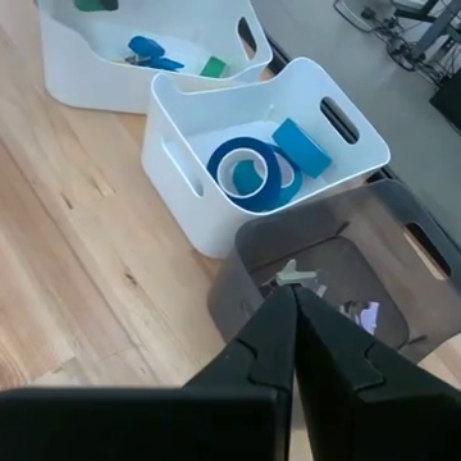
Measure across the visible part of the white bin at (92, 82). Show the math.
Real size ≈ 19.6 cm
Opposite edges: (44, 56), (270, 56)
Size in the image = 270 - 44 = 226 px
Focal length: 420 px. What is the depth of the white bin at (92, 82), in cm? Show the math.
Distance from the camera = focal length · real size / size in the image = 420 · 19.6 / 226 = 36.4 cm
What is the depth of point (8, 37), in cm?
37.6
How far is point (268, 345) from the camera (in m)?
0.072
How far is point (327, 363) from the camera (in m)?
0.071
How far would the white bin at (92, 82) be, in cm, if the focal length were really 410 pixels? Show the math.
Distance from the camera = focal length · real size / size in the image = 410 · 19.6 / 226 = 35.6 cm
